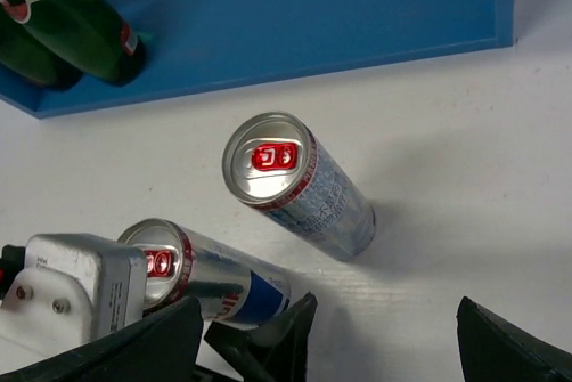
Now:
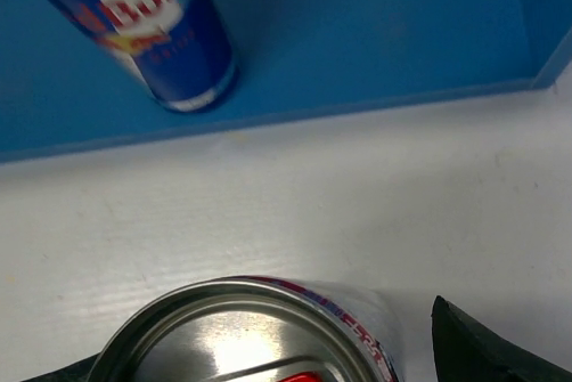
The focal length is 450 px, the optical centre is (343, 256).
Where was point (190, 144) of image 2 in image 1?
[284, 83]
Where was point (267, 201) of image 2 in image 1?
[321, 116]
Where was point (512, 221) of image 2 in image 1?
[470, 131]
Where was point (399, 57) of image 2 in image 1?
[411, 28]
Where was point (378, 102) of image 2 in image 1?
[395, 56]
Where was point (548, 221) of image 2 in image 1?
[495, 131]
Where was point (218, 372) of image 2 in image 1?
moved
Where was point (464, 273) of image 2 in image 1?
[432, 162]
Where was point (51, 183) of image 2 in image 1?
[209, 105]
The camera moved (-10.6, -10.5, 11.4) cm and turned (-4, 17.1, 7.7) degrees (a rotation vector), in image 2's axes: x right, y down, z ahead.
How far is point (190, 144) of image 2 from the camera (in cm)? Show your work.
In image 1: (284, 83)
Lens distortion: small
Without the rotation = (284, 83) rotated by (4, -17.1, -7.7) degrees = (104, 47)
Disparity in y = 47 - 144 = -97 px
Pixels from centre = 47 - 256 = -209 px
Depth = (focal length * move down - pixels from centre * move ahead) / disparity = (450 * (-10.5) - (-209) * 11.4) / (-97) = (-4725 - (-2382.6)) / (-97) = -2342.4 / (-97) = 24.1 cm
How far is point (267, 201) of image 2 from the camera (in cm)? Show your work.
In image 1: (321, 116)
Lens distortion: small
Without the rotation = (321, 116) rotated by (4, -17.1, -7.7) degrees = (155, 84)
Disparity in y = 84 - 201 = -117 px
Pixels from centre = 84 - 256 = -172 px
Depth = (focal length * move down - pixels from centre * move ahead) / disparity = (450 * (-10.5) - (-172) * 11.4) / (-117) = (-4725 - (-1960.8)) / (-117) = -2764.2 / (-117) = 23.6 cm
